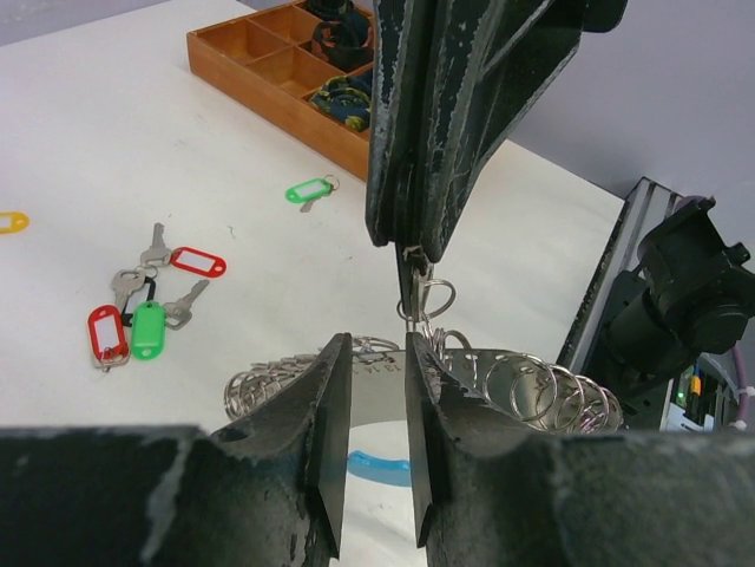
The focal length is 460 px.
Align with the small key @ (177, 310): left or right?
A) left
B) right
A
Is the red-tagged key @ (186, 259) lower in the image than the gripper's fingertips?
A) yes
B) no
B
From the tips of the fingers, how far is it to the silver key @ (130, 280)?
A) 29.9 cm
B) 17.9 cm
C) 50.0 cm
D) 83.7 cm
A
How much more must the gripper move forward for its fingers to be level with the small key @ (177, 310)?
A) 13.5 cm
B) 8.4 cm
A
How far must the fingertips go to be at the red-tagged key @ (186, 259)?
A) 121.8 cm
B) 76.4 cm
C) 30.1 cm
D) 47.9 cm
C
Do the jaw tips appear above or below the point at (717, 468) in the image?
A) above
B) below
A
